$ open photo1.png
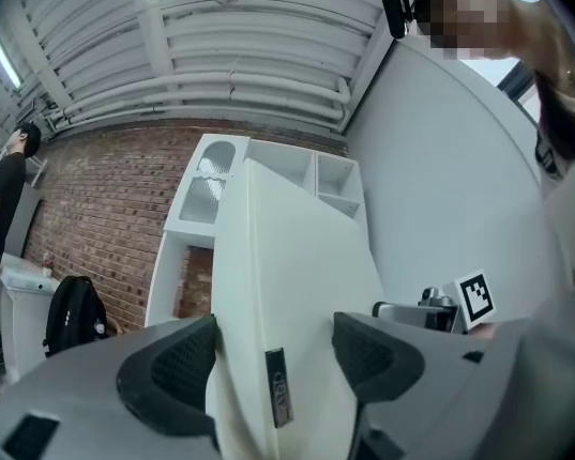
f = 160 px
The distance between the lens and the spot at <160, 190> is 1.021 m.
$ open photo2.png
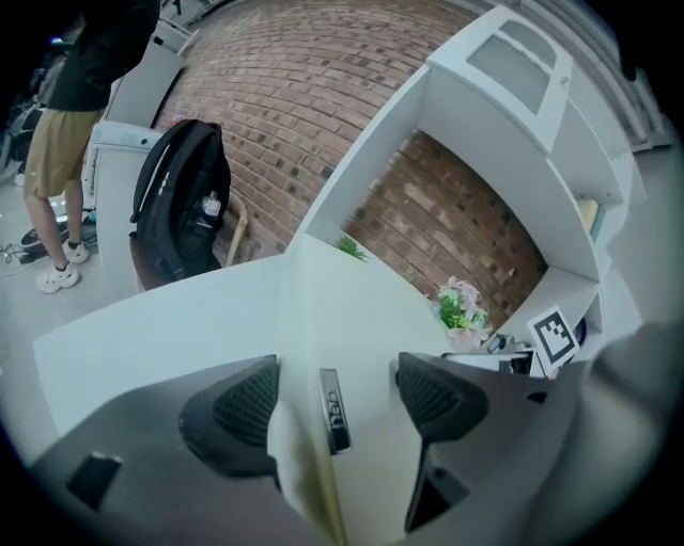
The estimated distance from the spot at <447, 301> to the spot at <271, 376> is 0.416 m.
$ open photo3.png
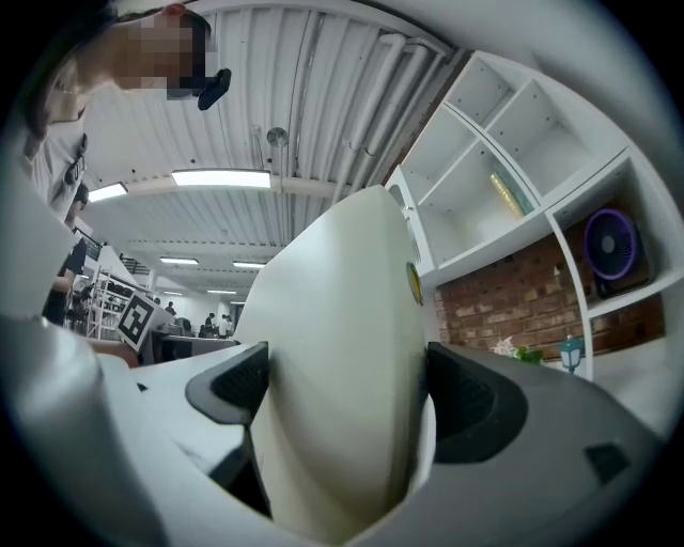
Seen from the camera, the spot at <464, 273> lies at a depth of 0.667 m.
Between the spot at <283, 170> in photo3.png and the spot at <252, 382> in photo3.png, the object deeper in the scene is the spot at <283, 170> in photo3.png.
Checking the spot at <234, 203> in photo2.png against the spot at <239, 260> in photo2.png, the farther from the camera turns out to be the spot at <239, 260> in photo2.png.
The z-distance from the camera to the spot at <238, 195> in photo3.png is 2.145 m.
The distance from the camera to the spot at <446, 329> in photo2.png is 0.370 m.
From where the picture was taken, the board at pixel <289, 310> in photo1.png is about 0.080 m away.
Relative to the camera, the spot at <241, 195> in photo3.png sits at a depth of 2.159 m.
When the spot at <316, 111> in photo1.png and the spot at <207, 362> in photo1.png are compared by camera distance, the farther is the spot at <316, 111> in photo1.png.
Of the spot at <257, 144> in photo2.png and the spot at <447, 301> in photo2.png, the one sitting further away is the spot at <257, 144> in photo2.png.
